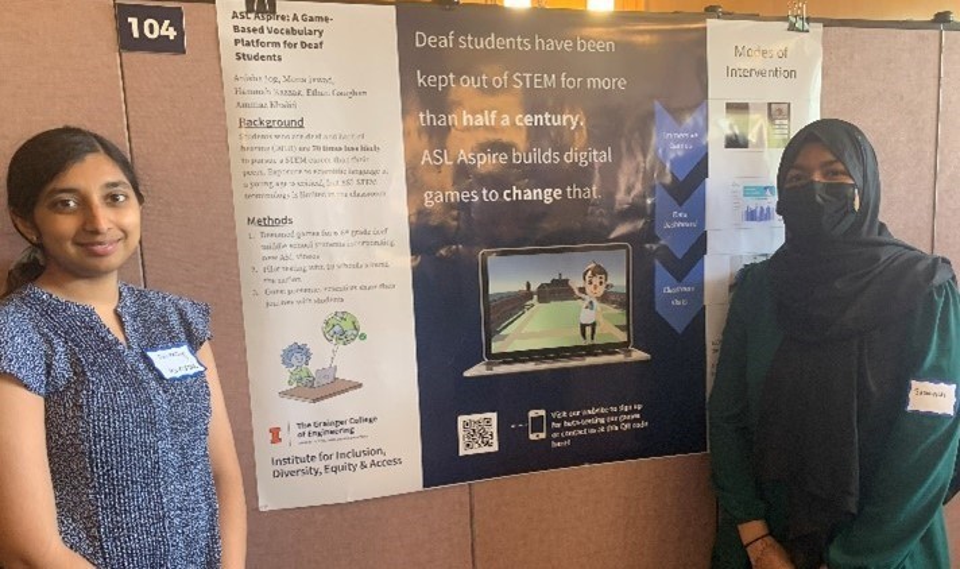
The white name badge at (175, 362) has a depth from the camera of 1.42 m.
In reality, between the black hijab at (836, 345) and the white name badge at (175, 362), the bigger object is the black hijab.
